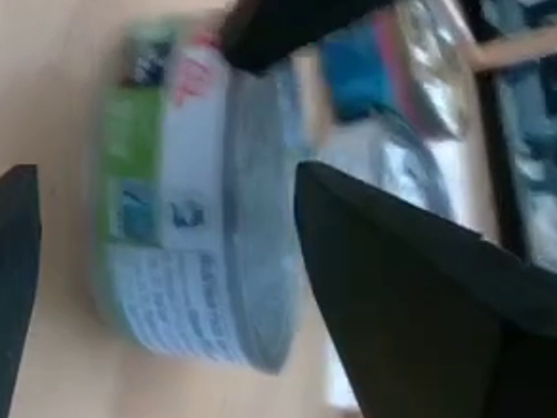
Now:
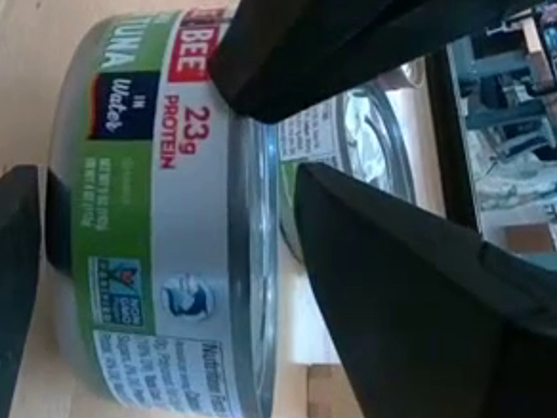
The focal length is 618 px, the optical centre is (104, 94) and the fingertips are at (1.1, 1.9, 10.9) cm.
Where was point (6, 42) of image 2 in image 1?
[59, 64]
